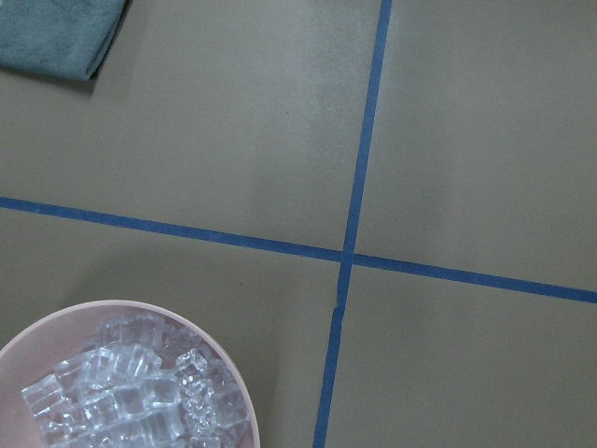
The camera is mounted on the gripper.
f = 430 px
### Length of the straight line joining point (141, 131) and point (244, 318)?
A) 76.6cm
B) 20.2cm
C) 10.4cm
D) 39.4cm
B

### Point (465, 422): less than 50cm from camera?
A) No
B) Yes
B

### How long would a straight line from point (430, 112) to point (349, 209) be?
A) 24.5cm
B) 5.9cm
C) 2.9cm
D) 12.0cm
D

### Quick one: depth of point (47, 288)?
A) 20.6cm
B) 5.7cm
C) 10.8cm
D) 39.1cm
D

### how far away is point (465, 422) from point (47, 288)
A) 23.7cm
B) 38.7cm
B

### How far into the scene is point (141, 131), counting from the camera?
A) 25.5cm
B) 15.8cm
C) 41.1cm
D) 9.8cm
C

